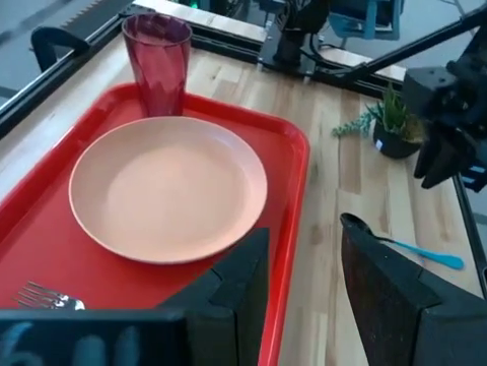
> Which is at less depth: the cup or the fork @ (36, 296)?
fork
> Next: the blue-handled spoon @ (447, 259) or the tray, which is closer to the camera?
tray
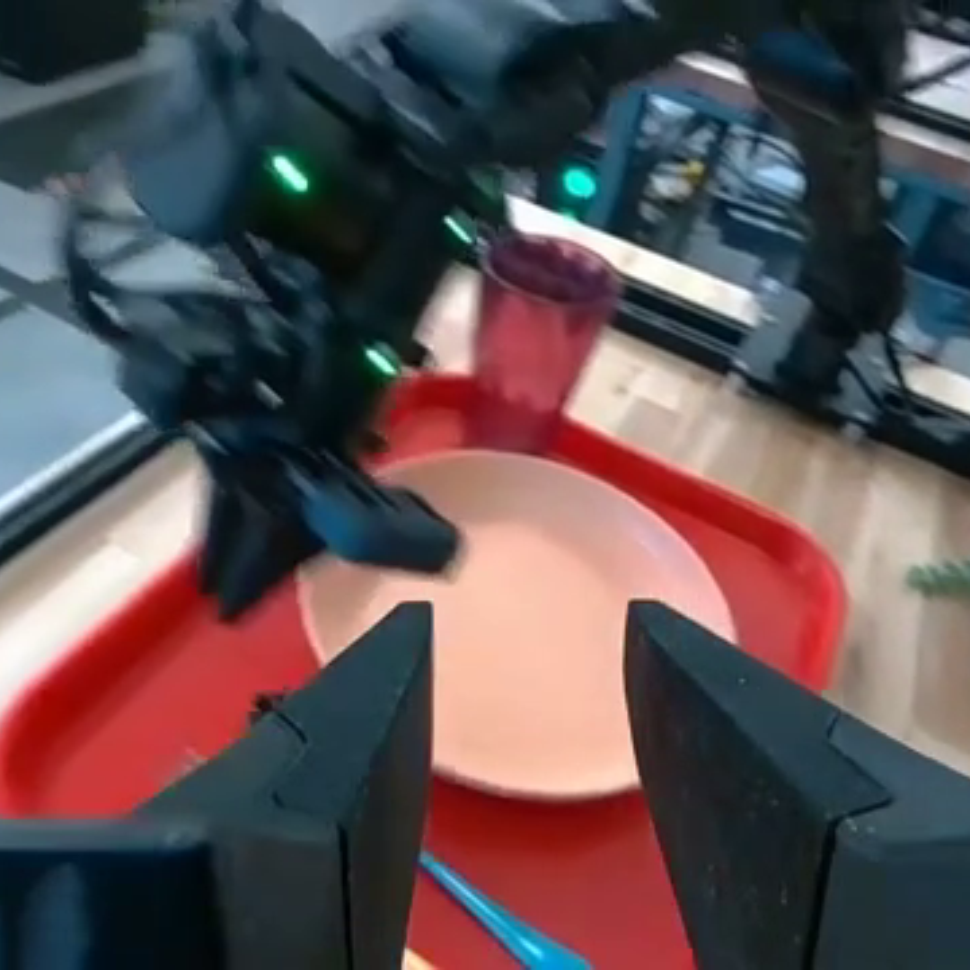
> Which is at less depth: the cup or the tray?
tray
